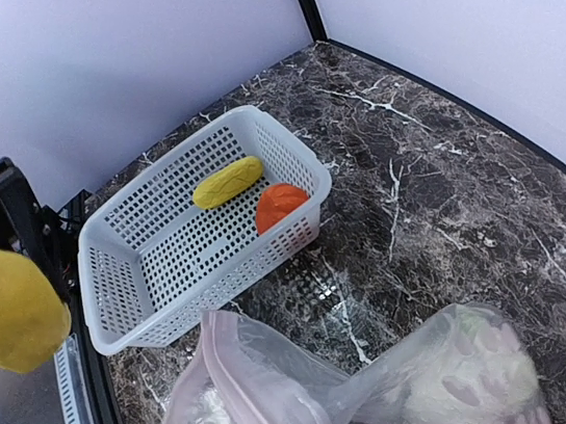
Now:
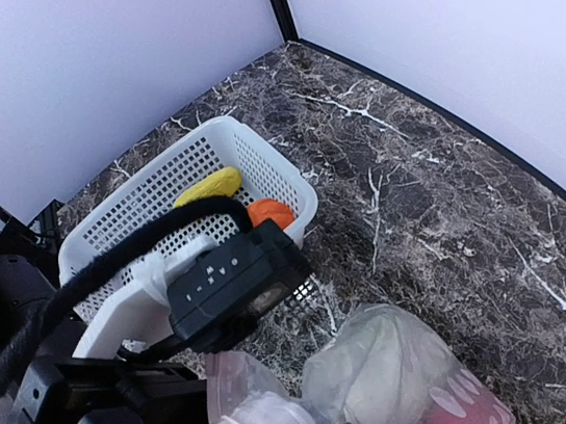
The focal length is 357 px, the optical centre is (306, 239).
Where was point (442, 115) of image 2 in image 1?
[466, 109]
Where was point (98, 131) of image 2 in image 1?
[128, 124]
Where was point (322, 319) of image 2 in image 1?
[334, 306]
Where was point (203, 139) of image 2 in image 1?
[226, 128]
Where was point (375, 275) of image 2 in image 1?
[391, 264]
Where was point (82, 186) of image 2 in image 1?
[110, 177]
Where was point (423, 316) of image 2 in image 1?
[439, 306]
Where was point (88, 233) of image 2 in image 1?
[110, 216]
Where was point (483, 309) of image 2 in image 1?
[502, 301]
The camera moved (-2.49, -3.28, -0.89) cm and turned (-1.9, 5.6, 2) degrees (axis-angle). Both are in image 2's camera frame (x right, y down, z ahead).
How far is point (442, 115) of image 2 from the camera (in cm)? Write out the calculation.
Match in image 1: (466, 109)
Lens distortion: too large to triangulate
Depth: about 54.5 cm
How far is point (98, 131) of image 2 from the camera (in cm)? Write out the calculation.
Match in image 1: (128, 124)
Lens distortion: too large to triangulate
Depth: about 69.6 cm
